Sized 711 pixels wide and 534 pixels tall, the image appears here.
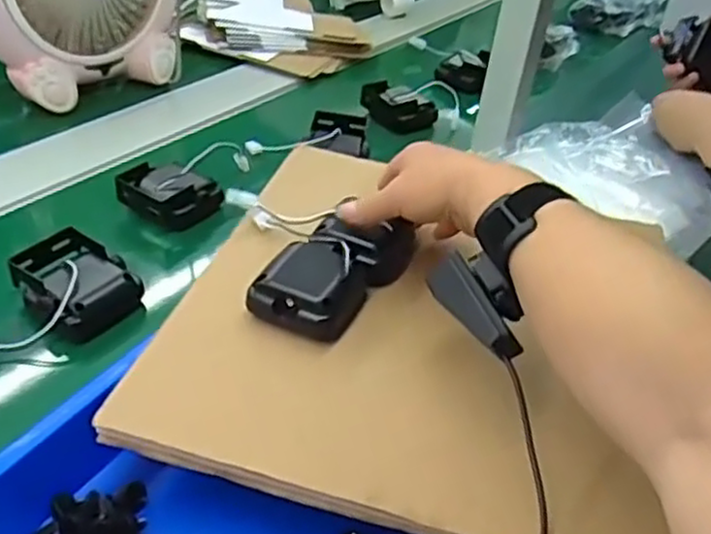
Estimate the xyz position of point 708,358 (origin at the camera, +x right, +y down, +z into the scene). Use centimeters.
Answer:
(14.2, 3.7, 28.8)

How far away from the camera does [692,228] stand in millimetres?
736

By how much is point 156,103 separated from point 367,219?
0.452 metres

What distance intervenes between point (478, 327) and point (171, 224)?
337 mm

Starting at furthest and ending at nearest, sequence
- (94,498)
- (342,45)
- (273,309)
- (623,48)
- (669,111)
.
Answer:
(623,48) → (342,45) → (669,111) → (273,309) → (94,498)

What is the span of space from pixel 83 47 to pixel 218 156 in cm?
23.7

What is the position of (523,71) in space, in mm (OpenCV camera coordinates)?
(175, -204, 748)

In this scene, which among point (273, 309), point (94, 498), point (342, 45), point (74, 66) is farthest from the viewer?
point (342, 45)

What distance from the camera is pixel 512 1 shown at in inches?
28.29

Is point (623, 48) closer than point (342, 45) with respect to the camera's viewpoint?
No

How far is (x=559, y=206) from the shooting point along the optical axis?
1.279 ft

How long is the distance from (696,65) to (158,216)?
28.05 inches

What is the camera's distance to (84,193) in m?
0.921

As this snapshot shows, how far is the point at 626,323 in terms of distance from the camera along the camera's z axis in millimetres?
322

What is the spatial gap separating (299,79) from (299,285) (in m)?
0.545

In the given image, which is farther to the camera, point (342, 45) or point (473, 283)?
point (342, 45)

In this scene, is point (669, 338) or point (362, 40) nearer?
point (669, 338)

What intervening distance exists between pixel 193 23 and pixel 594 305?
820 mm

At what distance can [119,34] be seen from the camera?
0.841m

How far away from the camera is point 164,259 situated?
26.23 inches

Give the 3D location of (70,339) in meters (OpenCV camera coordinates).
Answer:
(-0.212, 0.054, 0.532)

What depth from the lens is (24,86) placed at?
765 millimetres

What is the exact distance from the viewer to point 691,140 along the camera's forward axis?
33.33 inches
